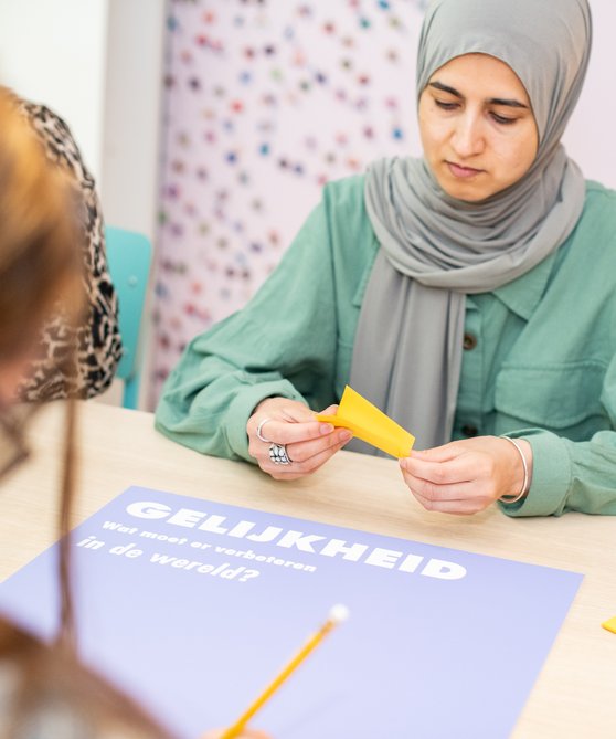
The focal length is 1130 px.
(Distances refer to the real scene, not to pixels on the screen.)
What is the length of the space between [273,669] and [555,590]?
15.5 inches

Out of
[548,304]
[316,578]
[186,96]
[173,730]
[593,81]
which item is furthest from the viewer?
[186,96]

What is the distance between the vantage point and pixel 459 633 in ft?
3.94

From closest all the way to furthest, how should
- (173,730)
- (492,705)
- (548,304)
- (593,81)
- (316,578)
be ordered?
(173,730)
(492,705)
(316,578)
(548,304)
(593,81)

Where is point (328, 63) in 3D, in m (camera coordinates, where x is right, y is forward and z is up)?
(0.06, 3.26, 0.89)

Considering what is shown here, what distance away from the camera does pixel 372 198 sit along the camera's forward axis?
1.96 metres

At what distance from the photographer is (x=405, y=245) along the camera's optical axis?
194 centimetres

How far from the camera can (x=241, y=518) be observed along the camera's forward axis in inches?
57.1

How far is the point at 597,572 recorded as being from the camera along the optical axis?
138 centimetres

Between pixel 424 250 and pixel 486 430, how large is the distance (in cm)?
33

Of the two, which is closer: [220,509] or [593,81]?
[220,509]

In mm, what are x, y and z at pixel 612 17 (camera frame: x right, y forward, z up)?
(780, 2889, 903)

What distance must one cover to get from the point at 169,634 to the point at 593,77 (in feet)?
7.37

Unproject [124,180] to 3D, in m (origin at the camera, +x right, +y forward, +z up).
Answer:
(-0.56, 3.43, 0.57)

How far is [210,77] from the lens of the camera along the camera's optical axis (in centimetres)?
344

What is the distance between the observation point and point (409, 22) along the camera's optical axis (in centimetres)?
314

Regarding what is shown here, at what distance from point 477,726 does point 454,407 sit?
3.04 feet

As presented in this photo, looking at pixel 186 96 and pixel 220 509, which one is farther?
pixel 186 96

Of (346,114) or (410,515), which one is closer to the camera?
(410,515)

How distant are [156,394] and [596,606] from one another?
2.59m

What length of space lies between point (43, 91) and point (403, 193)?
166 cm

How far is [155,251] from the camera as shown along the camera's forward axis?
363 cm

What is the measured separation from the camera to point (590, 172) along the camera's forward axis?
3020mm
